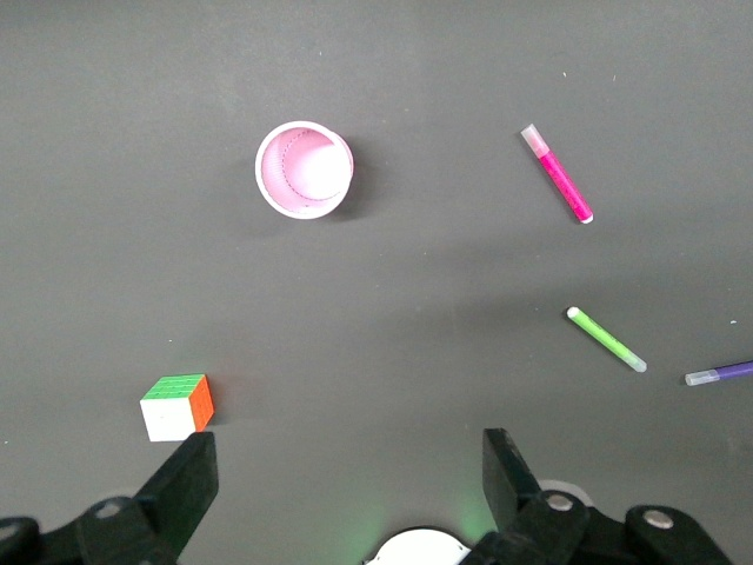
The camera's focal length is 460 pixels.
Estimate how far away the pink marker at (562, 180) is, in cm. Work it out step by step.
True size ≈ 13.2 cm
Opposite edges: (527, 127), (590, 222)
Size in pixels = √((590 - 527)² + (222 - 127)²) = 114 px
Distance = focal length · true size / size in pixels = 460 · 13.2 / 114 = 53.3 cm
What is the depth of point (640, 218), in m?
0.537
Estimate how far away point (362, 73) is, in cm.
48.9
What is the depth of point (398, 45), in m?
0.480
